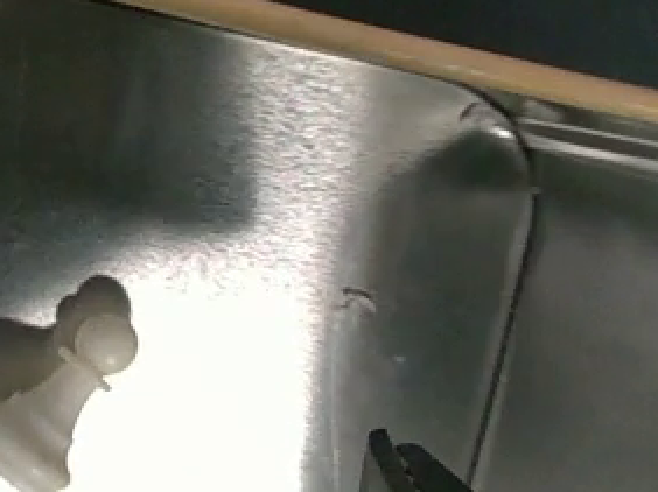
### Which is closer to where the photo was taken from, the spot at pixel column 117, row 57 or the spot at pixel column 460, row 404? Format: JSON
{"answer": "spot at pixel column 117, row 57"}

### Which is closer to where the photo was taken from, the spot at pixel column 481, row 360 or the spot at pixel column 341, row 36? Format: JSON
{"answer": "spot at pixel column 341, row 36"}

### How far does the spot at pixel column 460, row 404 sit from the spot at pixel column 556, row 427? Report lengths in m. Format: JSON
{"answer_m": 0.017}

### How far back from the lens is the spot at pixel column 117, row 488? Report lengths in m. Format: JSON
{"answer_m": 0.128}

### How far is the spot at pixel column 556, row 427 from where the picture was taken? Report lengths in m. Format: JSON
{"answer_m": 0.130}

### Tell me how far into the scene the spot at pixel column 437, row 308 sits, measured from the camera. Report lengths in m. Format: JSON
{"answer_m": 0.138}

